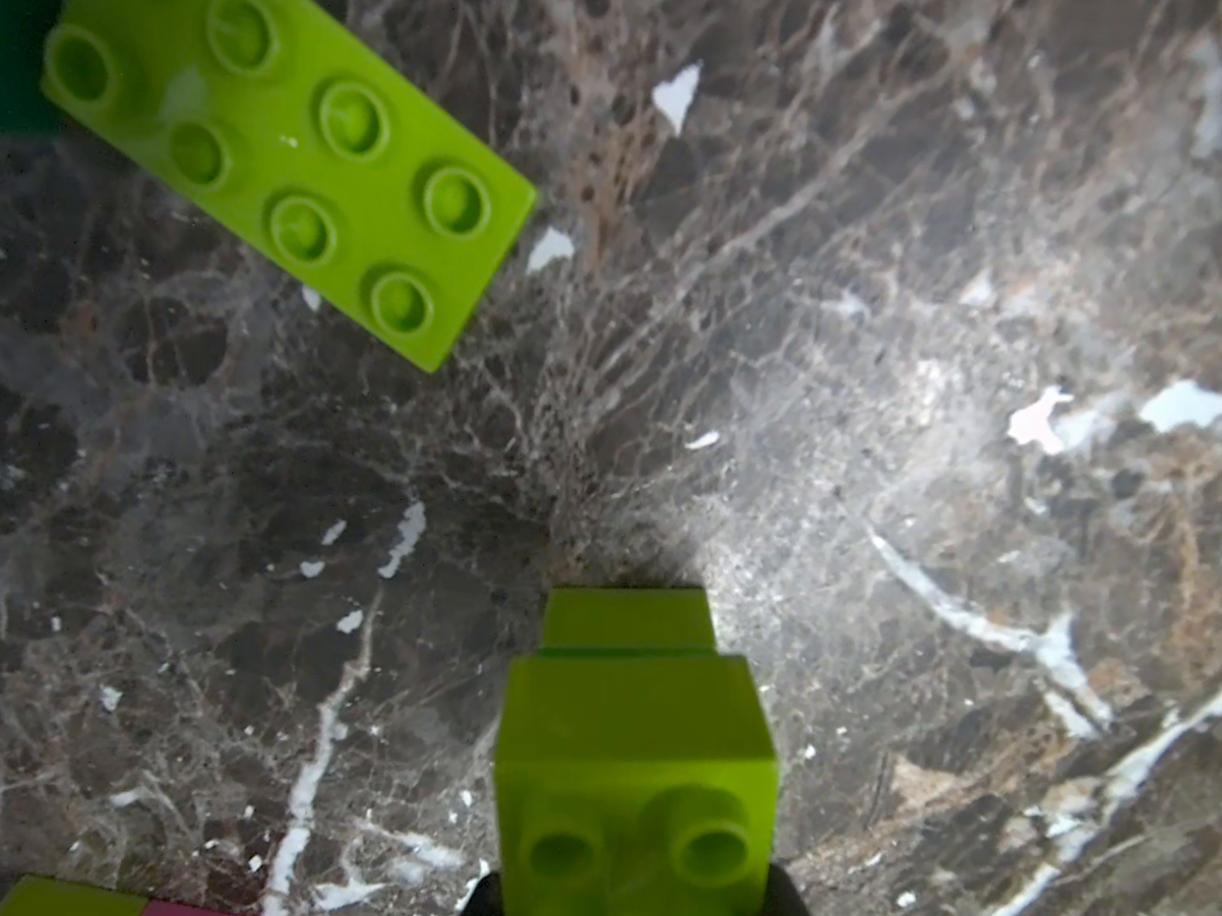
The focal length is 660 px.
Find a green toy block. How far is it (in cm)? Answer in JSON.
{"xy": [196, 62], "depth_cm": 8.9}
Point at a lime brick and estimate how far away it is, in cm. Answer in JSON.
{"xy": [636, 763], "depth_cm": 7.1}
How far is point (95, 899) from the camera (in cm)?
16.8
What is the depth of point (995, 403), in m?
0.12
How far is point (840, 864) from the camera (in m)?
0.16
